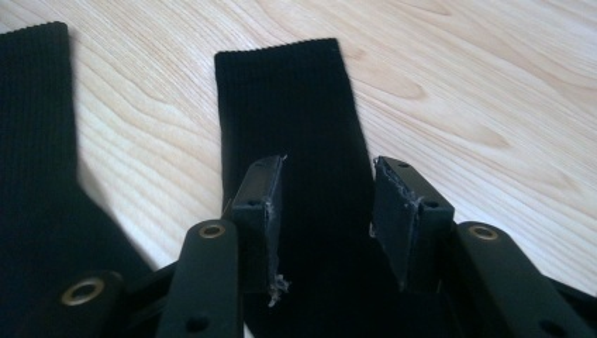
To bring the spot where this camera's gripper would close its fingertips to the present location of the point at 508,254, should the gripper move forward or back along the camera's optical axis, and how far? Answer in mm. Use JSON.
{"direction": "back", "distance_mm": 51}

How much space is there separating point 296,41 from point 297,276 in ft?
0.44

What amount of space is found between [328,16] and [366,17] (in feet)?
0.08

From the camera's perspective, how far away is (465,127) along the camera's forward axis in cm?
16.5

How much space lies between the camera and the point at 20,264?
12.8 cm

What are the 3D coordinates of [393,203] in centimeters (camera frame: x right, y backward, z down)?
(2.7, -8.6, 1.0)

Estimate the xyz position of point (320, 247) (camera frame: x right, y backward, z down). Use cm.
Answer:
(0.9, -12.7, 3.2)

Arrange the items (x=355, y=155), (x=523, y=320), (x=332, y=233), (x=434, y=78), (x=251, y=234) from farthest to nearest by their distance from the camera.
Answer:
(x=434, y=78), (x=355, y=155), (x=332, y=233), (x=251, y=234), (x=523, y=320)

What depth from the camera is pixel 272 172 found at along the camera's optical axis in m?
0.09

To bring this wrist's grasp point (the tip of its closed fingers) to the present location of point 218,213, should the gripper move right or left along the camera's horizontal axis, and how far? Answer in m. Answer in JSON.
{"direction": "left", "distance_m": 0.046}

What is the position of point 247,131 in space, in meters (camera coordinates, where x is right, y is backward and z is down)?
(-0.027, -0.160, -0.019)

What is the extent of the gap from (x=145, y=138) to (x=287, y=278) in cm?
10.3

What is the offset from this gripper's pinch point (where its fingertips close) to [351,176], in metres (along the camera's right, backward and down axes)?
(0.017, -0.034, -0.003)

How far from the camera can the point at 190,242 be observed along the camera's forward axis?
0.216 feet

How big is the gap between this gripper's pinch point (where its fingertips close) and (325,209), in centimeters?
2.7

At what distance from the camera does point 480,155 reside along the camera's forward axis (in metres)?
0.16

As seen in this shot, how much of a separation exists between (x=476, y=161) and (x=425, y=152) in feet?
0.09

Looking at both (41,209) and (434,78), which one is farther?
(434,78)

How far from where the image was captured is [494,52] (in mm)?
183

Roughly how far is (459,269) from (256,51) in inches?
6.24

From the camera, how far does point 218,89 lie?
170 millimetres

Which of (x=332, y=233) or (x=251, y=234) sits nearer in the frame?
(x=251, y=234)

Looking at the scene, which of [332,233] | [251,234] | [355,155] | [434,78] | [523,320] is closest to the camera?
[523,320]

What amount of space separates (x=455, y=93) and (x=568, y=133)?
62mm

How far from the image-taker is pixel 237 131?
0.526ft

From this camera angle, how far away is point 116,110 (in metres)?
0.17

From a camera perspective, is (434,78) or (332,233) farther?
(434,78)
